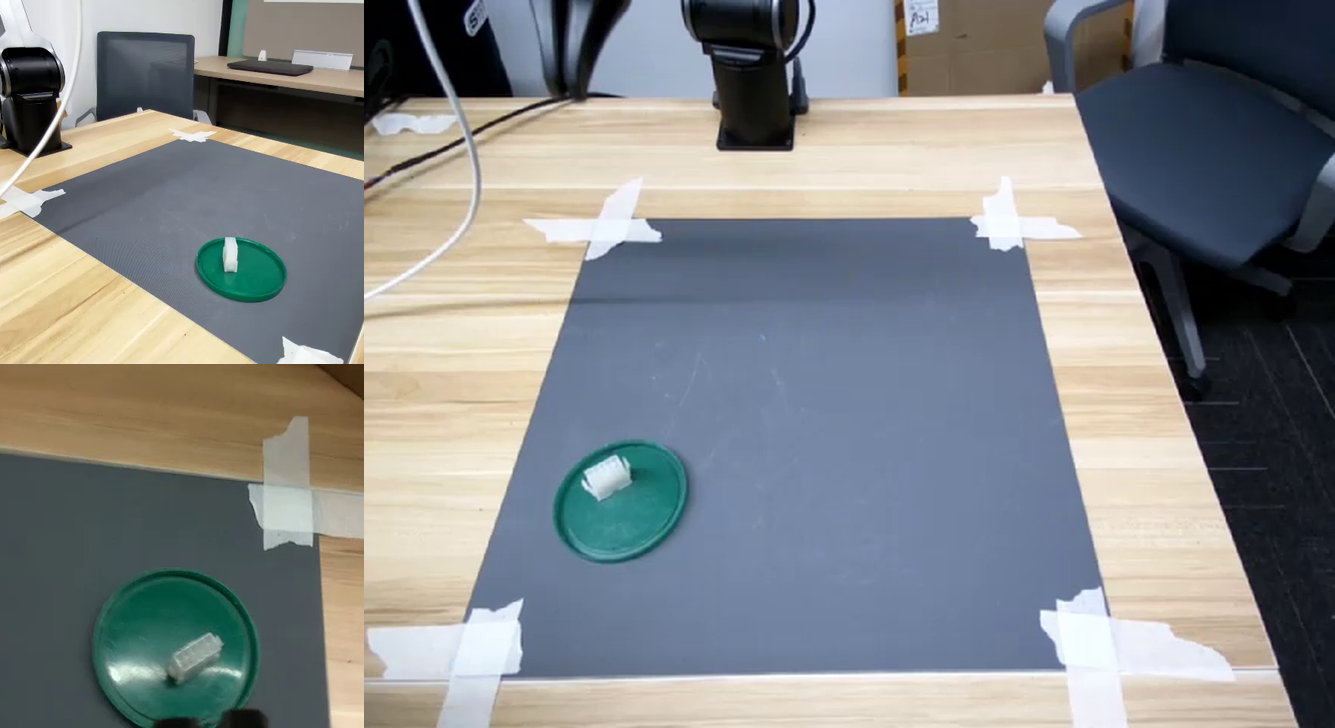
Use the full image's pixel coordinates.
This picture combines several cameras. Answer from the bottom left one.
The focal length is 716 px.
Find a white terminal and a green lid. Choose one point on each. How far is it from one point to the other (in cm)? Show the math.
White terminal: at (193, 657), depth: about 34.9 cm
Green lid: at (148, 632), depth: about 37.7 cm
Difference in the image plane: about 2.4 cm
Depth difference = 37.7 - 34.9 = 2.8 cm
Distance = sqrt(difference in the image plane^2 + depth difference^2) = sqrt(2.4^2 + 2.8^2) = 3.7 cm
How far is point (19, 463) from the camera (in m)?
0.419
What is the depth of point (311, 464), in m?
0.449
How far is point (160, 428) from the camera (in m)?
0.446
